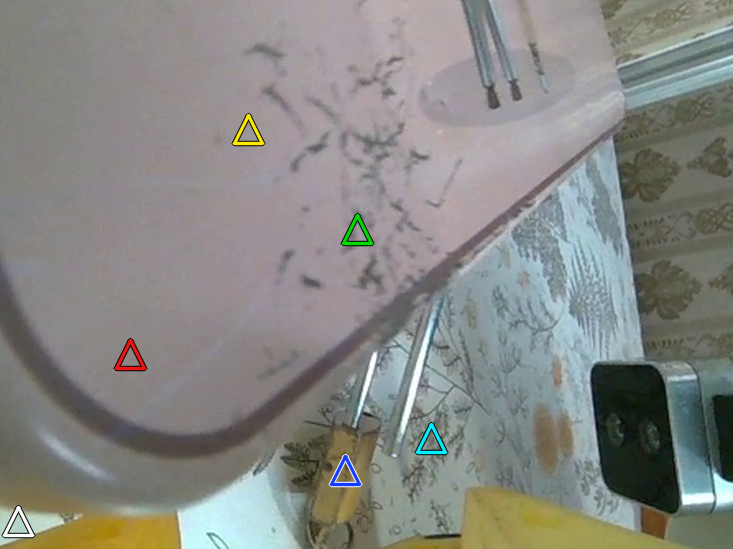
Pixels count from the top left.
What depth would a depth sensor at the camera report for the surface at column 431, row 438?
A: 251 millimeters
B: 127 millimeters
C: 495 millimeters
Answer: A
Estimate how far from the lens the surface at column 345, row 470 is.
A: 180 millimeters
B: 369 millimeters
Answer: A
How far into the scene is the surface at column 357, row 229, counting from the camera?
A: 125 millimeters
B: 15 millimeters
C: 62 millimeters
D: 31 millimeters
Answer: C
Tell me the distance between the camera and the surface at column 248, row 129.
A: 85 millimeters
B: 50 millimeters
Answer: B
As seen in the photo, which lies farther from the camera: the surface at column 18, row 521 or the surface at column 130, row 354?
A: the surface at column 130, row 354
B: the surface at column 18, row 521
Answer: B
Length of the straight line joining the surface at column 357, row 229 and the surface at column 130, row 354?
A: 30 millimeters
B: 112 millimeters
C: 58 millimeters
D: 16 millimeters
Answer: A
